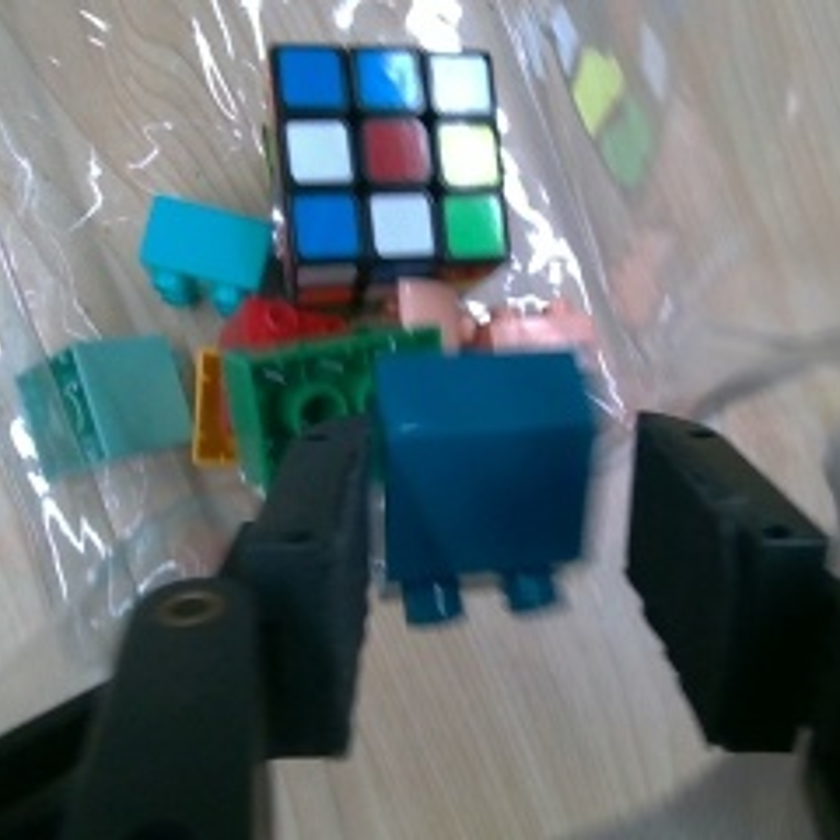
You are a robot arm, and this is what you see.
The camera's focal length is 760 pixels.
Q: narrower than 10 cm, the puzzle cube? True or false?
A: true
